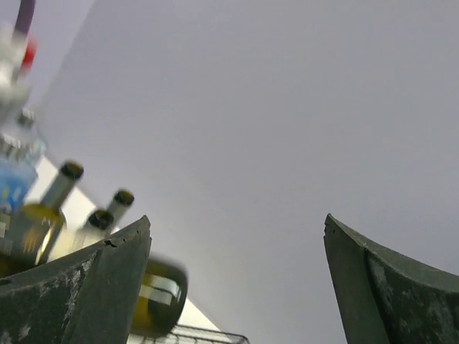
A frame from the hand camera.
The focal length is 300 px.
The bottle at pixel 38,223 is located 7.2 inches from the end effector's fingertips.
